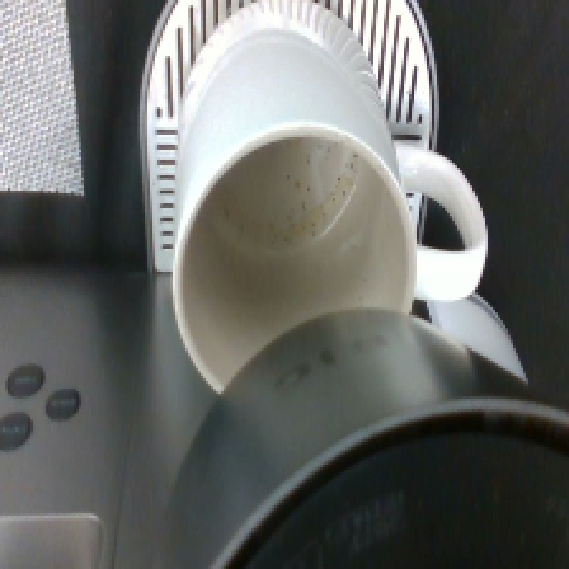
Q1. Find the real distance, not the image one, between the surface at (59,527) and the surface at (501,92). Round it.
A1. ~26 centimetres

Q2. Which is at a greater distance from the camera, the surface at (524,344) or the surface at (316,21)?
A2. the surface at (524,344)

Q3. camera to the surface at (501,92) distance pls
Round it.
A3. ~34 centimetres

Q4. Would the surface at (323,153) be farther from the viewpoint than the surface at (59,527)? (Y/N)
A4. Y

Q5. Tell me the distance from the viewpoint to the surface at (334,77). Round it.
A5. ~26 centimetres

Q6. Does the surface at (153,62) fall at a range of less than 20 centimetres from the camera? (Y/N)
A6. N

